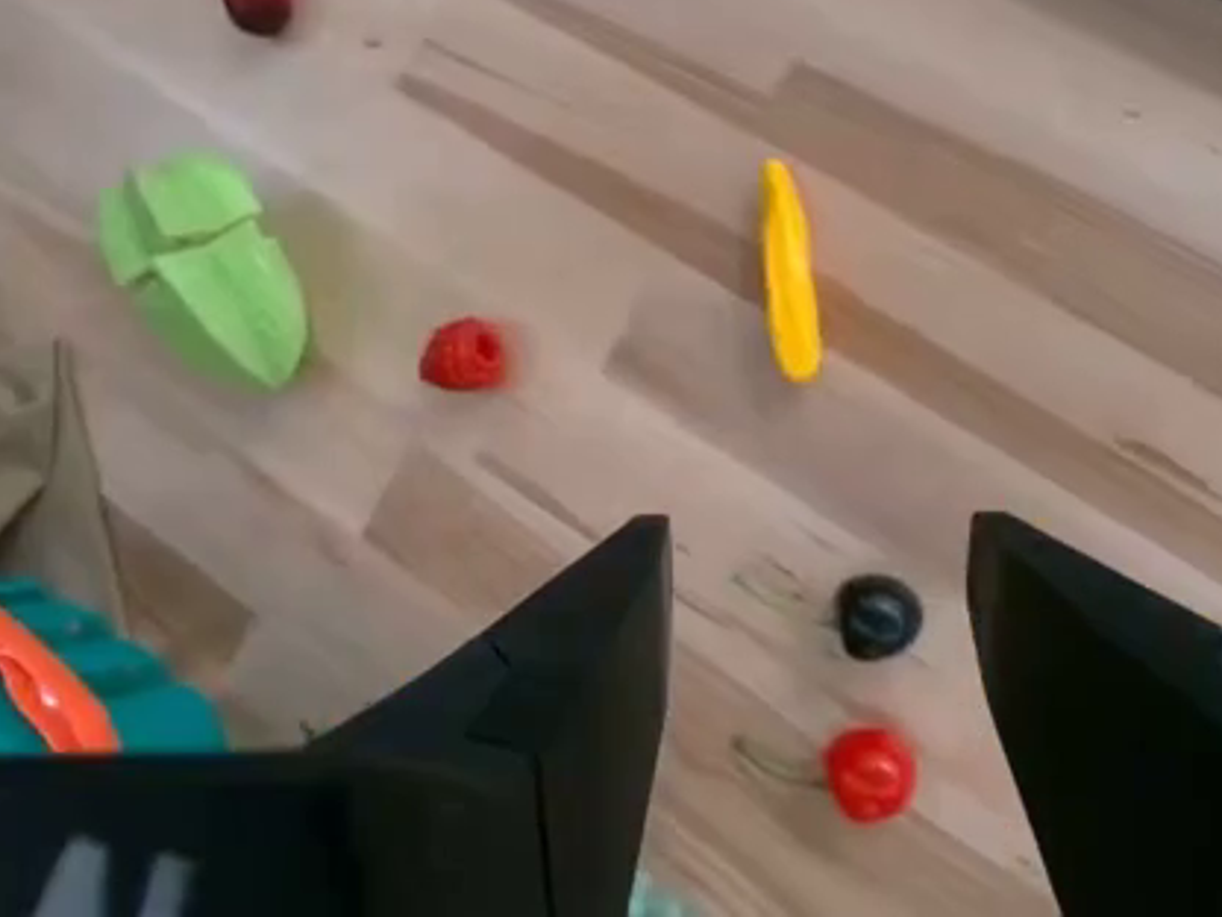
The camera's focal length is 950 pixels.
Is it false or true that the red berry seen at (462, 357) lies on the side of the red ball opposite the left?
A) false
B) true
A

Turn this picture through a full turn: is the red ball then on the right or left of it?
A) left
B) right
B

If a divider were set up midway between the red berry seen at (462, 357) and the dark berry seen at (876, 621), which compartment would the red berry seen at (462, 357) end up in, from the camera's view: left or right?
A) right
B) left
B

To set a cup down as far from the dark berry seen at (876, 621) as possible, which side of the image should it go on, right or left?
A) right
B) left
B

